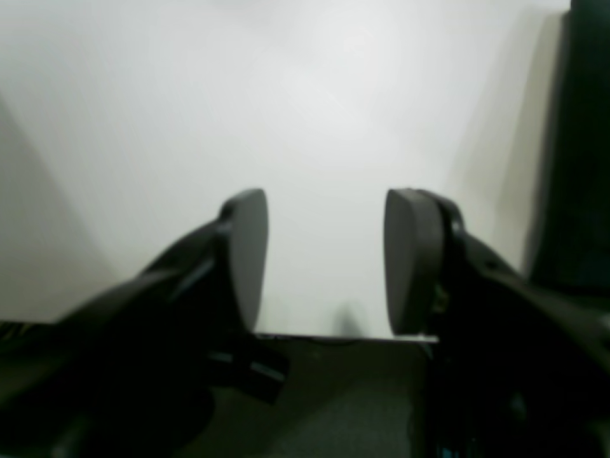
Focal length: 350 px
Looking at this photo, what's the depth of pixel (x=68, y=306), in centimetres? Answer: 17.4 cm
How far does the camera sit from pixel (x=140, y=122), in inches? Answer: 7.1 in
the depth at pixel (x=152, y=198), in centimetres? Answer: 17.6 cm
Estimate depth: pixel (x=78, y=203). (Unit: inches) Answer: 7.0 in
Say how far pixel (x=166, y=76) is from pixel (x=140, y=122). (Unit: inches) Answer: 1.1 in
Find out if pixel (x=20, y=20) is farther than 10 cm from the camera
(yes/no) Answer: Yes
